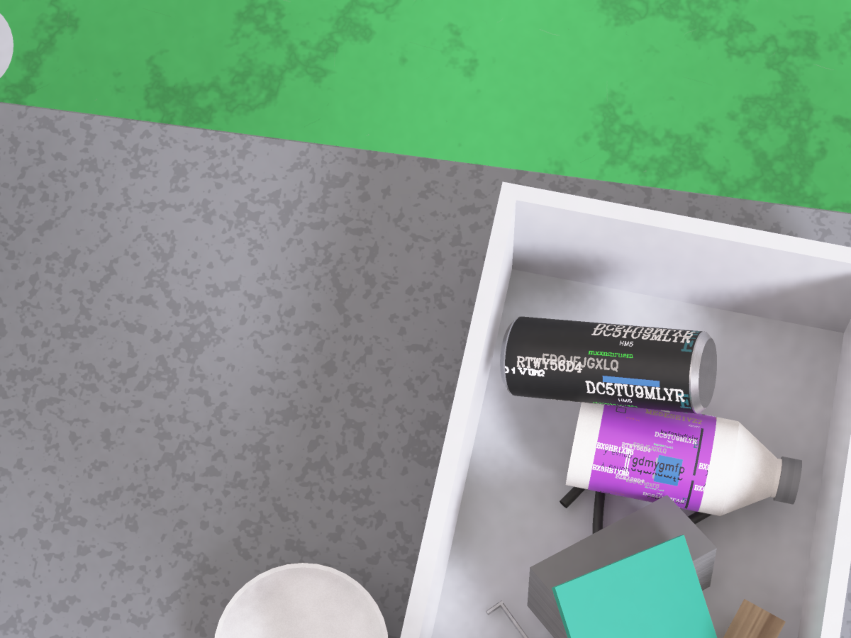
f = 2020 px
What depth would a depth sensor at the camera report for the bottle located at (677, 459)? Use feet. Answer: As far as I can tell, the bottle located at (677, 459) is 4.3 ft from the camera.
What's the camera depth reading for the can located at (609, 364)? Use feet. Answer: The image puts the can located at (609, 364) at a depth of 4.2 ft.
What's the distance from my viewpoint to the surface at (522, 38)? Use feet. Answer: The range from the camera to the surface at (522, 38) is 7.9 ft.
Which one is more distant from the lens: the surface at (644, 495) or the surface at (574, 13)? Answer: Comparing the surface at (574, 13) and the surface at (644, 495), the more distant object is the surface at (574, 13).
